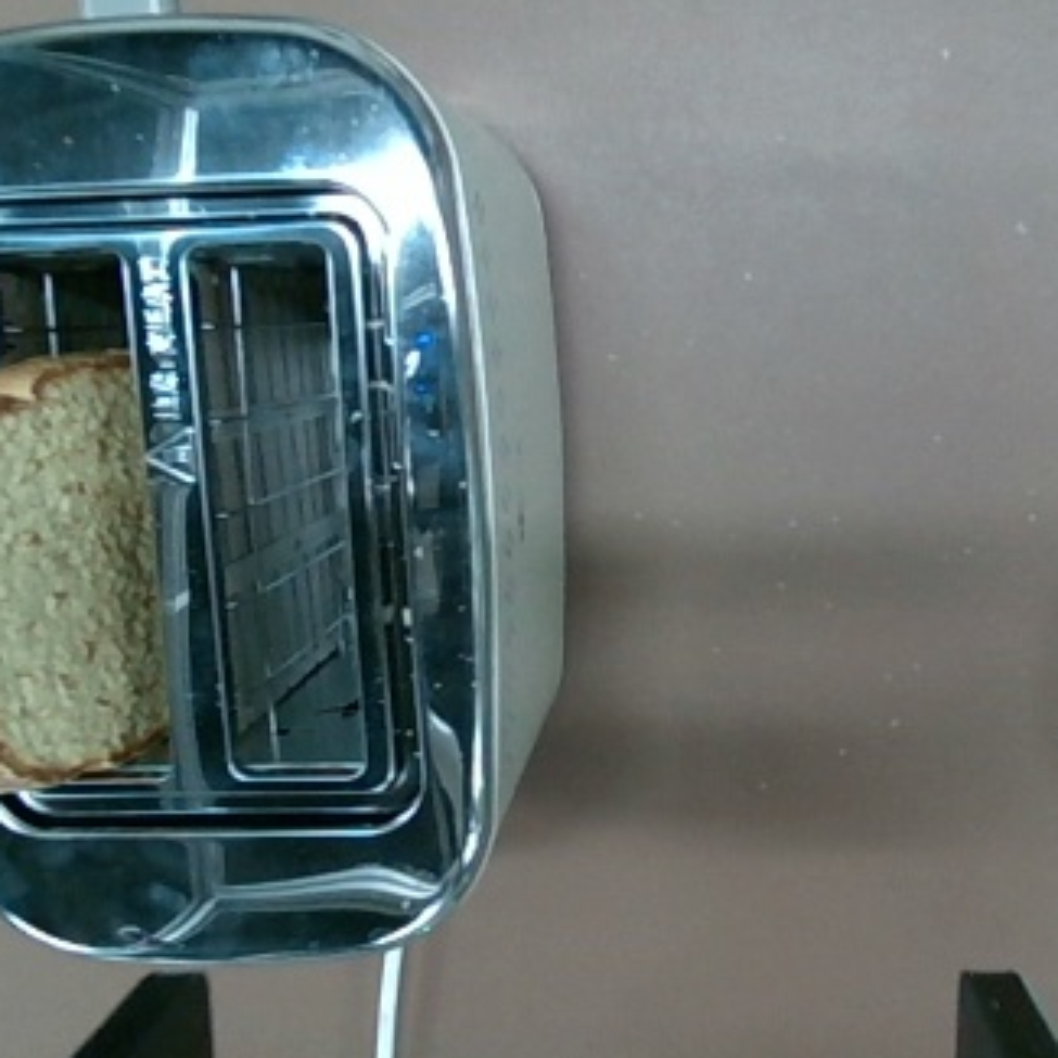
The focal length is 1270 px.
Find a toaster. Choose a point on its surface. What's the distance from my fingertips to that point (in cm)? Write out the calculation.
Where the fingertips would meet: at (589, 999), depth ≈ 16.4 cm
Toaster: at (236, 200), depth ≈ 30.6 cm
Ahead = object depth - fingertip depth = 30.6 - 16.4 = 14.2 cm
Right of the fingertips ≈ -9.5 cm
Down from the fingertips ≈ -14.1 cm
Distance = √(ahead² + right² + down²) = √(14.2² + (-9.5)² + (-14.1)²) = 22.2 cm
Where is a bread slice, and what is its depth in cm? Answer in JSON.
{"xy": [11, 506], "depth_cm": 29.8}
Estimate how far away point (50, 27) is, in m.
0.306
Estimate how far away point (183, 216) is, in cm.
30.8
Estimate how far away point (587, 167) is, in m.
0.482
